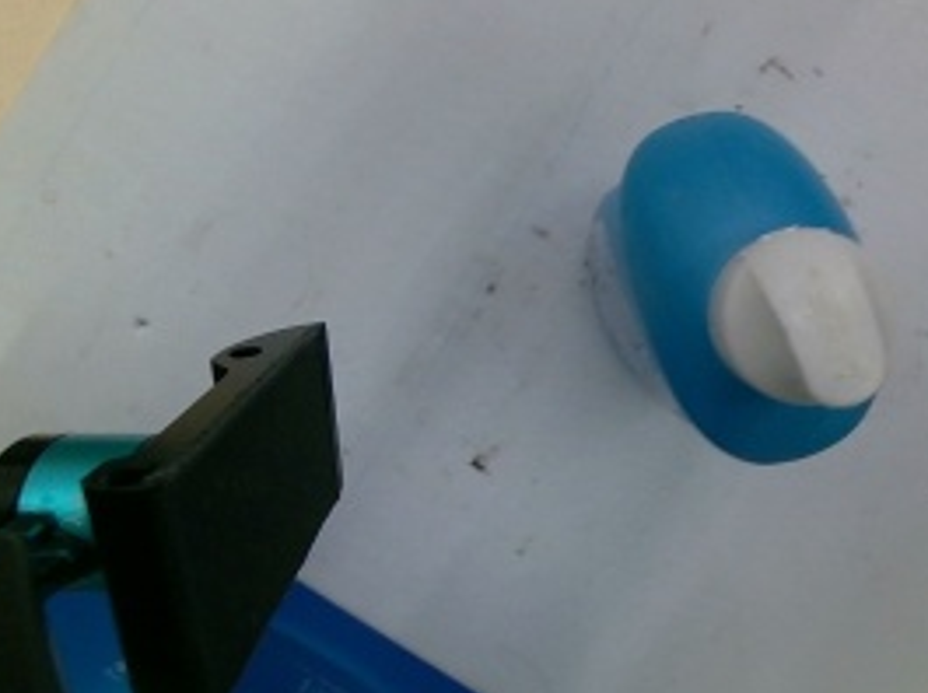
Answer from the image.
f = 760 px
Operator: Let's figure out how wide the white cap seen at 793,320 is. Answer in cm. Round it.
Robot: Just about 3 centimetres.
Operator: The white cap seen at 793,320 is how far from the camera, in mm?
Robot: Approximately 132 millimetres.
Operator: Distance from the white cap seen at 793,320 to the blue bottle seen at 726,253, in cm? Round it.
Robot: They're about 3 centimetres apart.
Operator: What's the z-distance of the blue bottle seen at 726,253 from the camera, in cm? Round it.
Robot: The depth is 15 centimetres.
